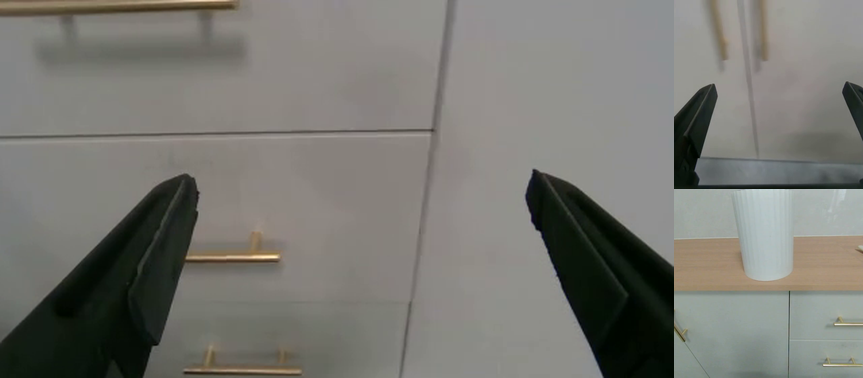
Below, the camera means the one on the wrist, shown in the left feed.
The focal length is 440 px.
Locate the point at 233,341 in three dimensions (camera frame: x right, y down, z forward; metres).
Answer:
(-0.139, 0.204, 0.591)

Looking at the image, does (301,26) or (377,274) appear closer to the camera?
(301,26)

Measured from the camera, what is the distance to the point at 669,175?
408 mm

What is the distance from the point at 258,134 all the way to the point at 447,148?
0.516 feet

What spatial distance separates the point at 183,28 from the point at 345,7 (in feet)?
0.361

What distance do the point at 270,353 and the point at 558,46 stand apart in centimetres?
50.9

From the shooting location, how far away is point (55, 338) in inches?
2.74

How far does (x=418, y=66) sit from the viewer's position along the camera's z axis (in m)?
0.324

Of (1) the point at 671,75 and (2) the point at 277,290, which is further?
(2) the point at 277,290

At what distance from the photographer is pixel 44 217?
41.9 centimetres

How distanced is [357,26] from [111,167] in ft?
0.789

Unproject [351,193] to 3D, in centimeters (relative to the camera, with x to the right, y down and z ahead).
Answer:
(1.2, 0.3, 40.7)

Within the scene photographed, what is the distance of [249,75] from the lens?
325 mm

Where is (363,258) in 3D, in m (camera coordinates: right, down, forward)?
(0.027, 0.074, 0.472)

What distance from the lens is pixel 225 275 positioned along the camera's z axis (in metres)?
0.488

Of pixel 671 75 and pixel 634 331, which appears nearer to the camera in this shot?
pixel 634 331

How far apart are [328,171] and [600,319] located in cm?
30.8

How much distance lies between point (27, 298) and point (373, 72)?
48.9cm

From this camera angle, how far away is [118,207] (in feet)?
1.352

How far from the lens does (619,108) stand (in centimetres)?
35.4

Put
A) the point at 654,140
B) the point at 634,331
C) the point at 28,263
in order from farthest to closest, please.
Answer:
the point at 28,263 → the point at 654,140 → the point at 634,331

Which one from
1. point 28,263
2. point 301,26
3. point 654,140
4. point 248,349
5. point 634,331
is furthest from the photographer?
point 248,349

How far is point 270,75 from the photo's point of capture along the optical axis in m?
0.325
